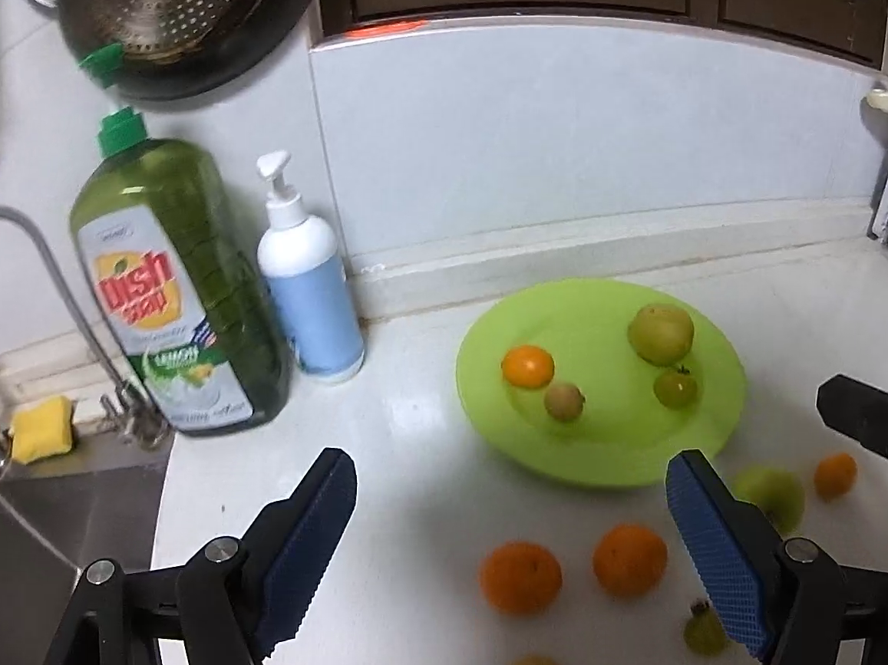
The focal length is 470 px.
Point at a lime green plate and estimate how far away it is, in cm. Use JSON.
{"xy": [625, 440], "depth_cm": 31.0}
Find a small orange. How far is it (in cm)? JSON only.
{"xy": [518, 575], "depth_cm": 21.1}
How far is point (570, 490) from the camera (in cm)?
28.8
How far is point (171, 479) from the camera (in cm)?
28.4
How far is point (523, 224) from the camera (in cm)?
43.1
